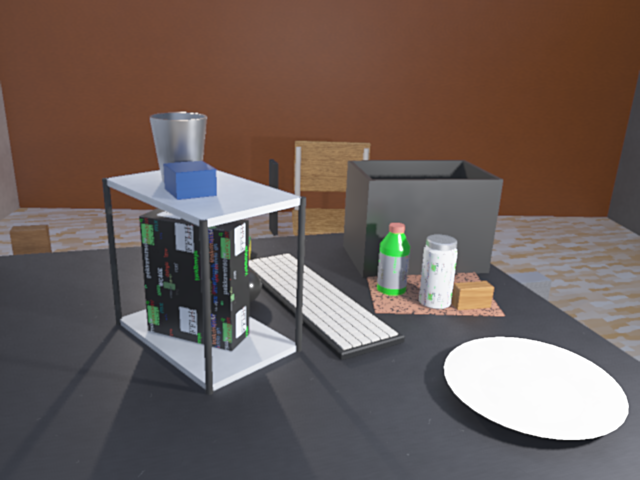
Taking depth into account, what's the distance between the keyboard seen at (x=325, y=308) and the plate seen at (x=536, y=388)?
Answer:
The distance is about 39.0 cm.
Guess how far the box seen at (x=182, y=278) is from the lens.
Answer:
Around 90.6 cm.
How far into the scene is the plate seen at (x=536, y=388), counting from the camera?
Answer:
It's roughly 86.3 cm from the lens.
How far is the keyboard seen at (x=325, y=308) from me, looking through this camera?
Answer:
106.1 cm.
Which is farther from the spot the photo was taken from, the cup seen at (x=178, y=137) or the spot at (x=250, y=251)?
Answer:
The spot at (x=250, y=251), by depth.
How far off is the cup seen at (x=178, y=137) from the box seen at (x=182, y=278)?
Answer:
It's about 22.3 cm.
